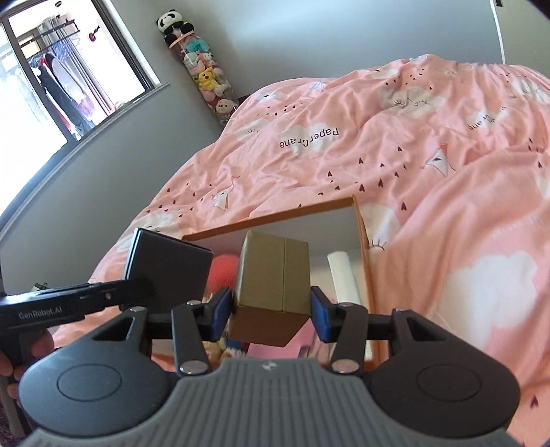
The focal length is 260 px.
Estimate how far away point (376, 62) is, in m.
1.553
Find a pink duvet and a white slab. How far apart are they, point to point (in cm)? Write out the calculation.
Pink duvet: at (447, 172), depth ≈ 39.2 cm
White slab: at (342, 275), depth ≈ 32.4 cm
Gap in the image plane ≈ 29.2 cm
Depth gap = 39.2 - 32.4 = 6.8 cm
Straight-line distance = √(gap in the image plane² + depth gap²) = √(29.2² + 6.8²) = 30.0 cm
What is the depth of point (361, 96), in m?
0.650
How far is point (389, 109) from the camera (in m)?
0.631
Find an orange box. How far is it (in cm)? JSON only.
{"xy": [363, 241], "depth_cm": 28.5}
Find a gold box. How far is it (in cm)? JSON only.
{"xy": [272, 289], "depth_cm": 12.8}
